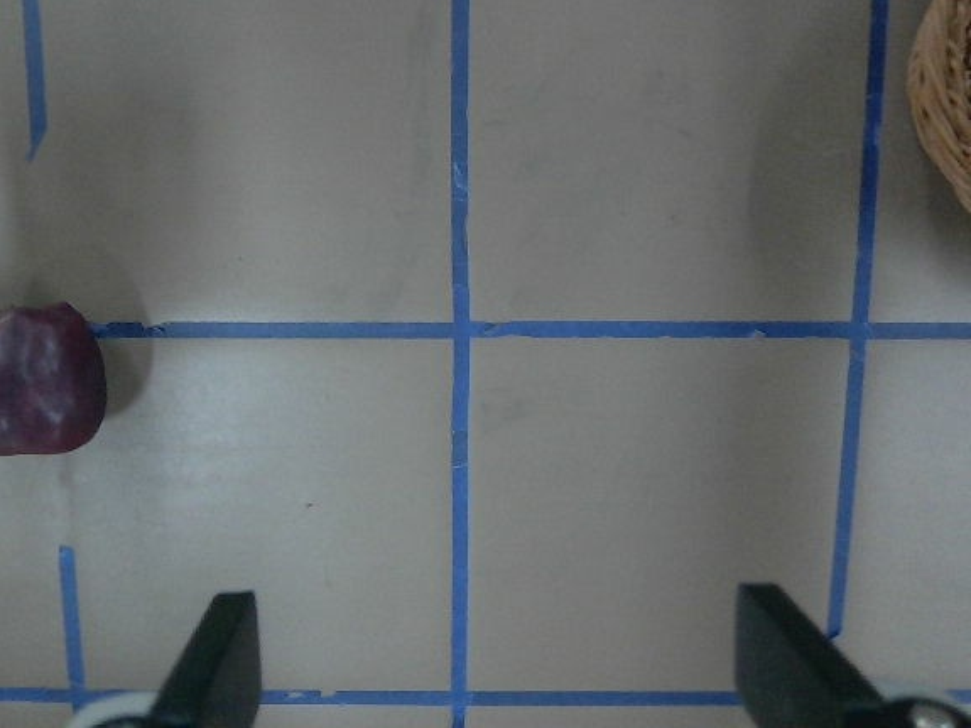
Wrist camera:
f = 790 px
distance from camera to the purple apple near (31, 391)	0.416 m
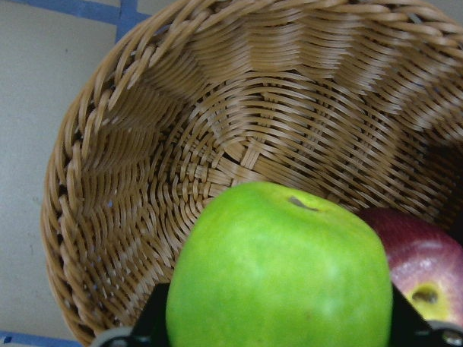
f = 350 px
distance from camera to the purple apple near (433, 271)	0.185 m
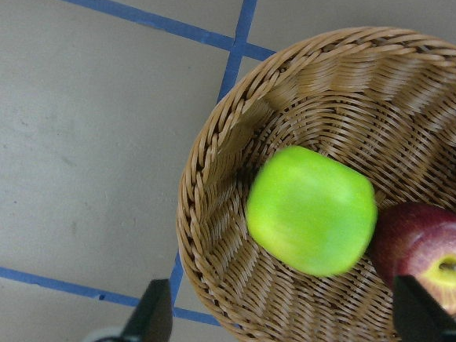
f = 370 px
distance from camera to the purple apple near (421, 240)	0.250 m
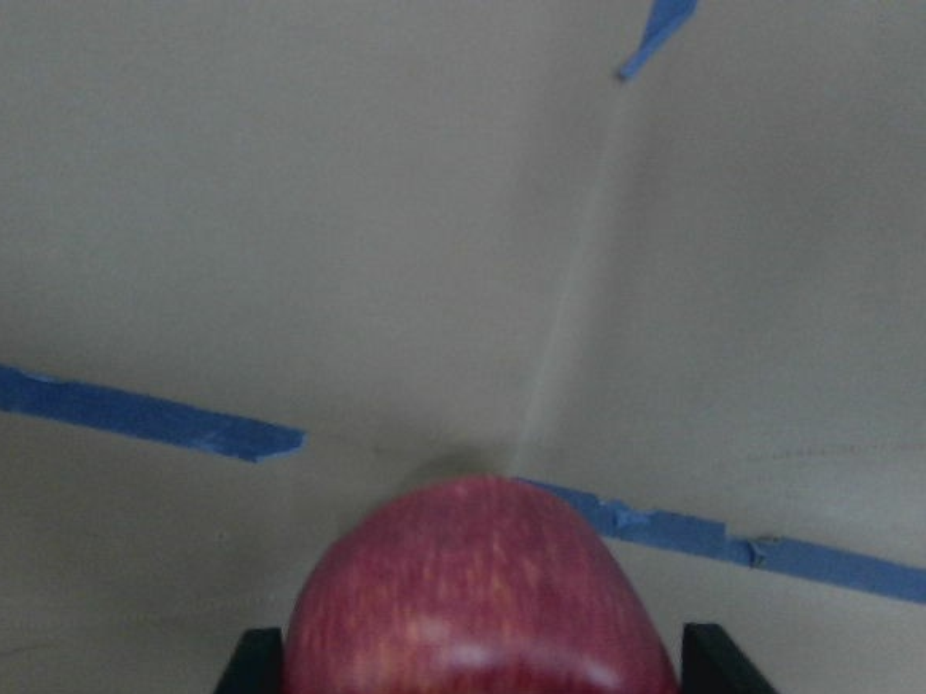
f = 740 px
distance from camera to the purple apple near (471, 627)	0.129 m
